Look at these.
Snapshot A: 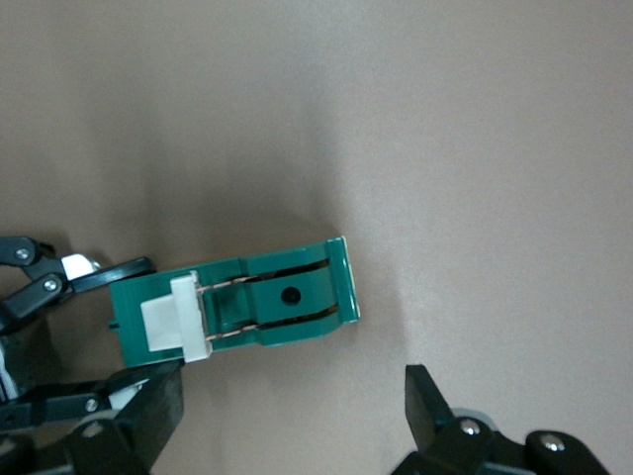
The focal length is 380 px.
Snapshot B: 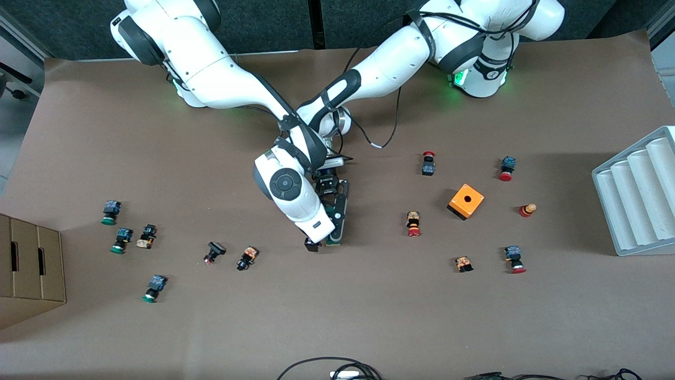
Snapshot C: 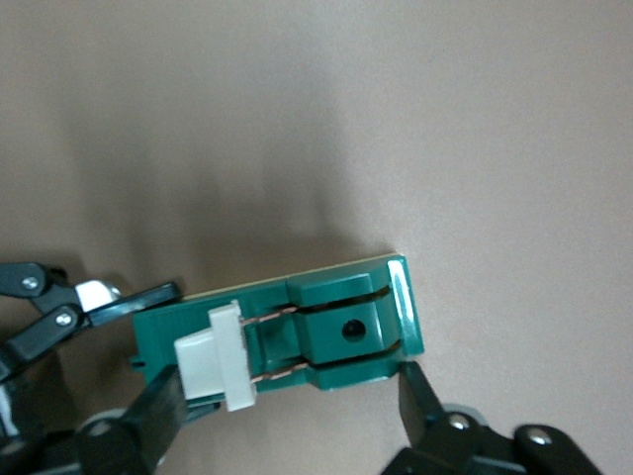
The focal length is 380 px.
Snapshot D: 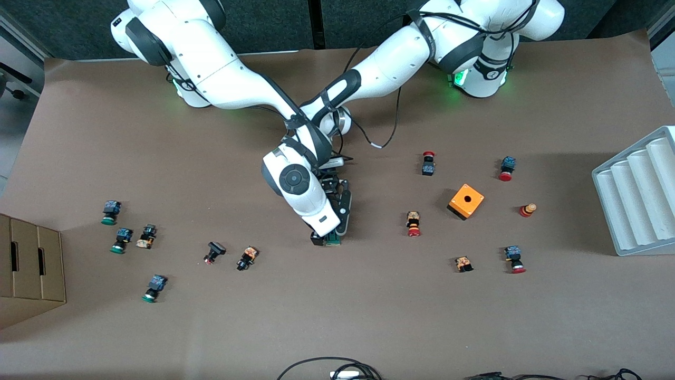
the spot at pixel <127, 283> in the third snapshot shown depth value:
7.4 inches
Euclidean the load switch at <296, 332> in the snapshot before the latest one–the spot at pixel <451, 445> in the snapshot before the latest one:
2.9 inches
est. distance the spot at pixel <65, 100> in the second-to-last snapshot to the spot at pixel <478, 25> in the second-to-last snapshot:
8.1 inches
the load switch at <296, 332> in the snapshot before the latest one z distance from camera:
6.0 inches
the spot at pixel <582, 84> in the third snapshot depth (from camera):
7.3 inches
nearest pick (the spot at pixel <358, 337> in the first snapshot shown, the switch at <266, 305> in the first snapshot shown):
the switch at <266, 305> in the first snapshot shown
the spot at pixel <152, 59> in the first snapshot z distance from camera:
8.4 inches
